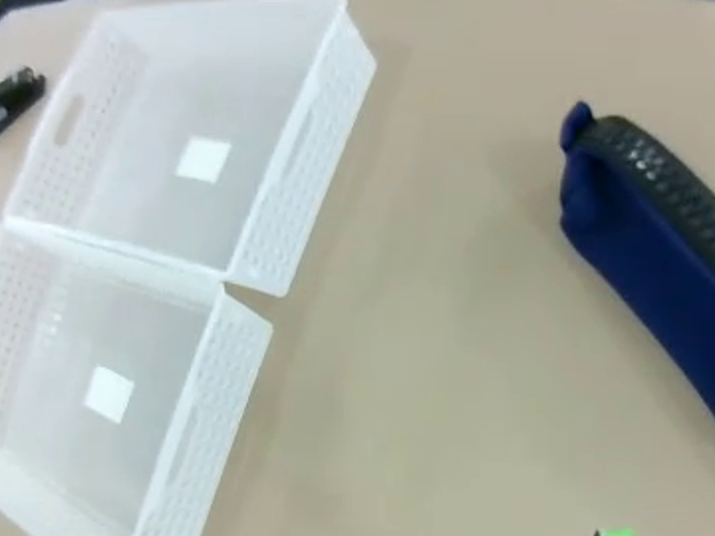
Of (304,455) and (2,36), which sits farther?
(2,36)

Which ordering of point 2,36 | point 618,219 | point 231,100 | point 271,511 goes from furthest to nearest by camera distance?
point 2,36, point 231,100, point 271,511, point 618,219

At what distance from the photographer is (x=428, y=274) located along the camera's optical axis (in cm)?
46.0

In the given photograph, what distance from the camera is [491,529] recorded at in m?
0.39

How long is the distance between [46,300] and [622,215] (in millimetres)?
509

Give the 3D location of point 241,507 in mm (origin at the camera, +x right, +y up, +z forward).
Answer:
(-80, -161, 469)

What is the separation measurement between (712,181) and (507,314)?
149 millimetres

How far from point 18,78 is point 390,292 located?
0.55 m

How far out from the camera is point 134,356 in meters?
0.56

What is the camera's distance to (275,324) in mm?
505

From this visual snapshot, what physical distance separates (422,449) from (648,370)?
14.2 cm

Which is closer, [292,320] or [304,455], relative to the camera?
[304,455]

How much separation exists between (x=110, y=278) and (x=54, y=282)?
0.249 feet

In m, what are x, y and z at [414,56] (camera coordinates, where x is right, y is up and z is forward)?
(0.041, 0.159, 0.527)

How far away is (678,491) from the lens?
13.56 inches

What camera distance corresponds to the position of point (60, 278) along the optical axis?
63.7 centimetres

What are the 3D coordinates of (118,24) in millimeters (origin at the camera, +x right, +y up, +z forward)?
(-224, 232, 632)

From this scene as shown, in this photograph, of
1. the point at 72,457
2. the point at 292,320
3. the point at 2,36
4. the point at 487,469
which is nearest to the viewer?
the point at 487,469

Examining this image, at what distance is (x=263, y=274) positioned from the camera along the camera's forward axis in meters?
0.48

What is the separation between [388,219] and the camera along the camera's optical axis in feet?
1.60

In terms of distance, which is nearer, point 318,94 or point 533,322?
point 533,322

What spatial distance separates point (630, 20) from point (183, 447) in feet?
1.34

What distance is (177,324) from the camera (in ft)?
1.80
